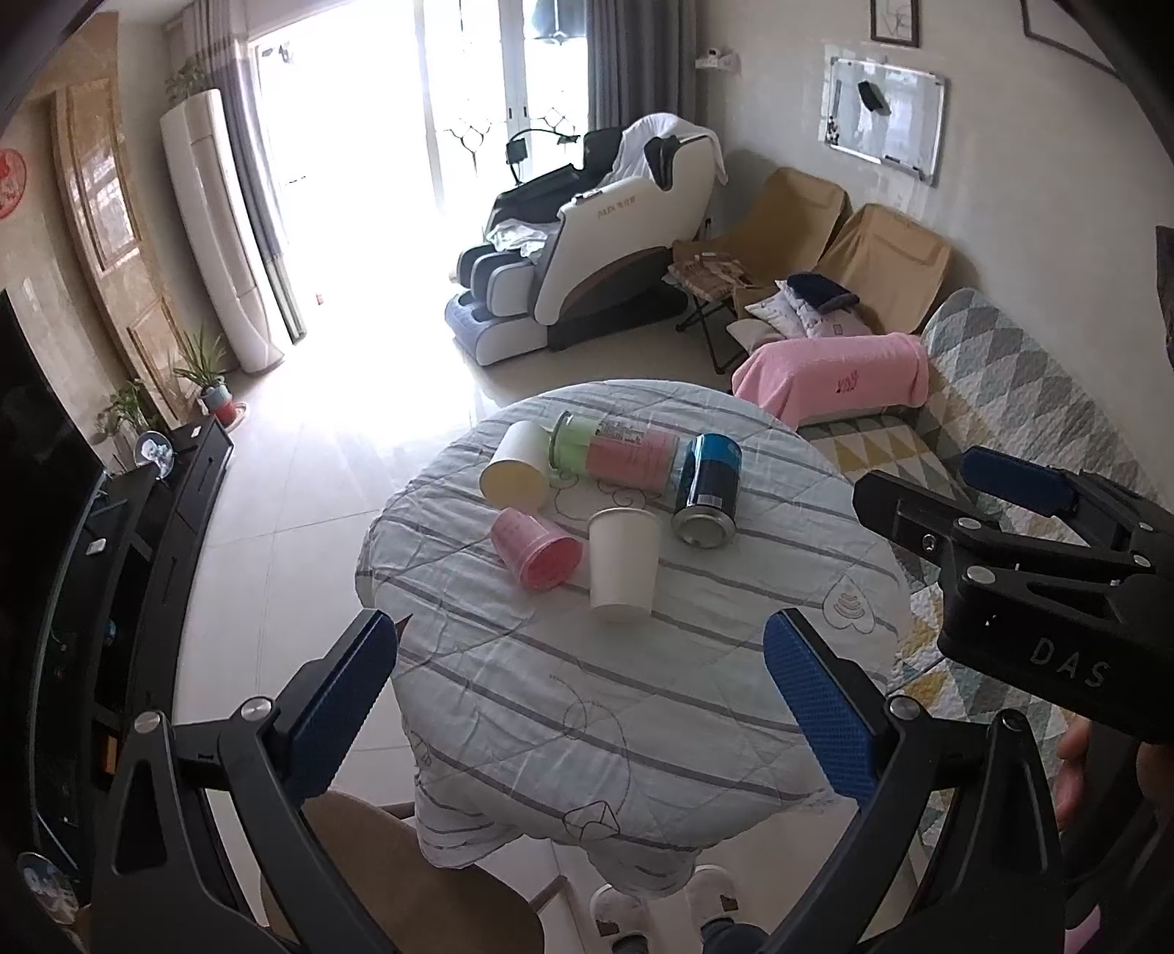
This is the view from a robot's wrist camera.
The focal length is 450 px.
To grasp the pink plastic cup at (535, 551), what opening width is needed?
The span of the pink plastic cup at (535, 551) from edge to edge is 2.0 inches.
The blue can is how far from the camera?
The blue can sits 16.6 inches from the camera.
depth from camera for the pink blanket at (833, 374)
In camera coordinates, the pink blanket has a depth of 37.2 inches.
Looking at this photo, what's the depth of the pink plastic cup at (535, 551)?
The camera sees the pink plastic cup at (535, 551) at a depth of 14.7 inches.
Please estimate the real-world length of the pink plastic cup at (535, 551), taking its longest visible dimension.
The longest measurement of the pink plastic cup at (535, 551) is around 3.4 inches.
Work out how far the pink plastic cup at (535, 551) is from the round table at (660, 720).
The pink plastic cup at (535, 551) and the round table sit about 7.0 inches from each other.
If you measured straight from the white paper cup at (624, 561) to the blue can at (708, 487) with a ruler, what would you get?
As the crow flies, the white paper cup at (624, 561) to the blue can is 4.6 inches.
